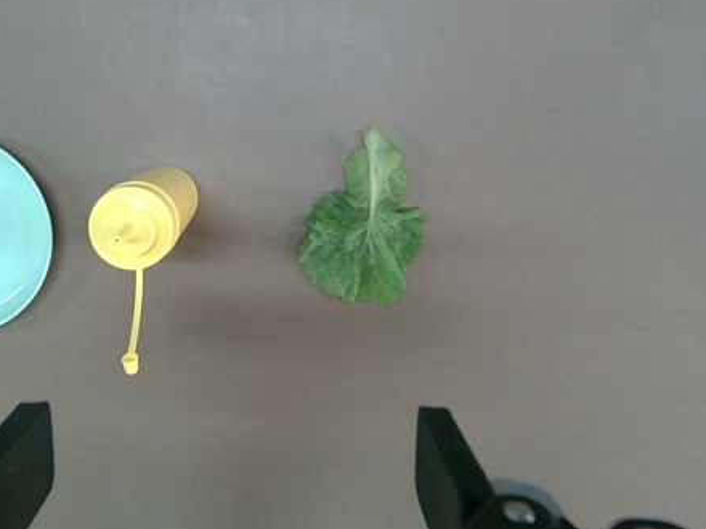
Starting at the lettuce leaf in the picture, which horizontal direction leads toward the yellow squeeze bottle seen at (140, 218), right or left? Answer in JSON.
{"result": "left"}

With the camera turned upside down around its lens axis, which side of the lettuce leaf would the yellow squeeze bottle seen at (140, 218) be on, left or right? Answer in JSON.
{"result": "right"}

